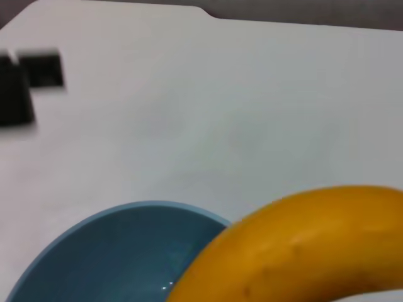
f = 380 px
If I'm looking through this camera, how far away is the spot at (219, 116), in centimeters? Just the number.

38.1

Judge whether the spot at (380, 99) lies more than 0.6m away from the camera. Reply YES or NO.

NO

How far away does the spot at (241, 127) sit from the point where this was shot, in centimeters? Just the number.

36.7

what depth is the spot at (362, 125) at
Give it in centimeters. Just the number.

33.5

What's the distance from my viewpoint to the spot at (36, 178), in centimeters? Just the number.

39.8

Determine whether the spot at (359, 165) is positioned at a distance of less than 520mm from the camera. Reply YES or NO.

YES

